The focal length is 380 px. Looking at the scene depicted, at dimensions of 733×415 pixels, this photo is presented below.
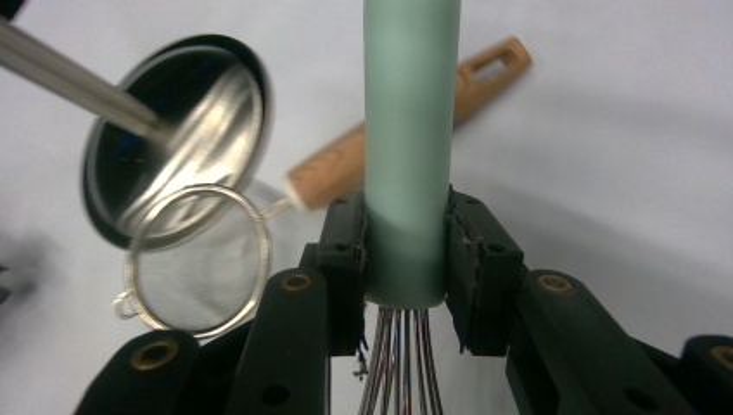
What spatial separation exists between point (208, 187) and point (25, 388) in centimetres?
16.5

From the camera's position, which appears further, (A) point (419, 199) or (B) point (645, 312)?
(B) point (645, 312)

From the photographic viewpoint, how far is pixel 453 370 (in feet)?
0.480

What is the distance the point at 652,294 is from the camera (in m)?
0.133

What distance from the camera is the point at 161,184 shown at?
0.219 metres

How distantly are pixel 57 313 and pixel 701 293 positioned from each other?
1.047ft

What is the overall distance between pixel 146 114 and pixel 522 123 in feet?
0.655

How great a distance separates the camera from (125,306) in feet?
0.690

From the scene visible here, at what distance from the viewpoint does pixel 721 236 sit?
0.131m

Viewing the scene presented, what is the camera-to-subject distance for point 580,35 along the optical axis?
0.553 ft

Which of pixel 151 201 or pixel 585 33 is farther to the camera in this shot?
pixel 151 201

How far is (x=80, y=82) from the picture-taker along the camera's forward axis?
0.178m

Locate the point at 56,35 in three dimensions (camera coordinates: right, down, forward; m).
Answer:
(-0.266, -0.147, 0.321)

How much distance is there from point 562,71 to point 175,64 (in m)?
0.229

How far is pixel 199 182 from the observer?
210 mm

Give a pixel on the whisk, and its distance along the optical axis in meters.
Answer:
(410, 147), 0.088 meters

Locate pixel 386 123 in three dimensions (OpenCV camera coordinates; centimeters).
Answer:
(0.5, -2.0, 8.9)

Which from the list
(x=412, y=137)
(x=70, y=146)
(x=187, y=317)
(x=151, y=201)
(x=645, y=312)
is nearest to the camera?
(x=412, y=137)
